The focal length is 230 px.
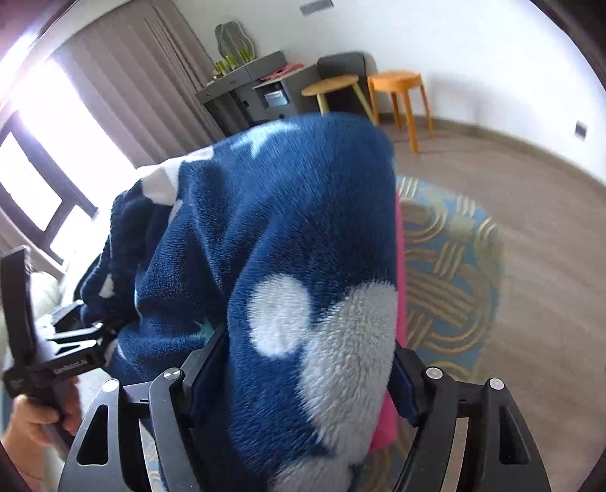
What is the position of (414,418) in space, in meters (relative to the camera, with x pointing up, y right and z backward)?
(-0.052, 0.037, -0.058)

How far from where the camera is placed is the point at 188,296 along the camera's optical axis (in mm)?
118

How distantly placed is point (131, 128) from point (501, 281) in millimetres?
2496

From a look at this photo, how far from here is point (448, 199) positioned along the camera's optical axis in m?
0.151

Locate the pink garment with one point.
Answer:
[386, 424]

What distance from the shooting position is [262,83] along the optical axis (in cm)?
139.9

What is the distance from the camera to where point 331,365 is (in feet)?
0.214

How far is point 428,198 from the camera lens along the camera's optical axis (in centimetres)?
16.0

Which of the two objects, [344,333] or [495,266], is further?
[495,266]

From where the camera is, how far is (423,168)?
102.7 cm

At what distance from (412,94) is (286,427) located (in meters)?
1.681

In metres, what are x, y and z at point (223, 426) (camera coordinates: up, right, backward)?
(-0.062, -0.030, -0.069)

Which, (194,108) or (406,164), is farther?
(194,108)

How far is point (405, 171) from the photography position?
1.064m

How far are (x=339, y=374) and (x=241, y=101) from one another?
2.781m

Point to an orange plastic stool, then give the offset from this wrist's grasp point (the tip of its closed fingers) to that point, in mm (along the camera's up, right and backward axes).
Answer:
(397, 88), offset (912, 471, -729)

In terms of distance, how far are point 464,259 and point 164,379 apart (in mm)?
176

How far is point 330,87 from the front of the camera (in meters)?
1.147

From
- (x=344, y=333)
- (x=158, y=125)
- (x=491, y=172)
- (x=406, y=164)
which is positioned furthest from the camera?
(x=158, y=125)

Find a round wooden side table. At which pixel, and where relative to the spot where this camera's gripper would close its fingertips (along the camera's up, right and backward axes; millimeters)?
(330, 85), offset (1176, 172, -1047)
